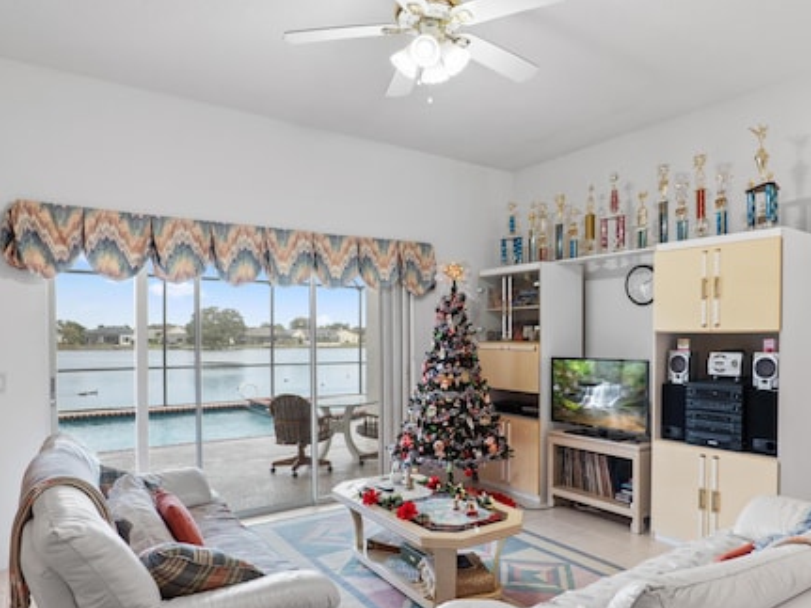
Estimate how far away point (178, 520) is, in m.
2.443
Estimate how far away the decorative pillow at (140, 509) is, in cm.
235.4
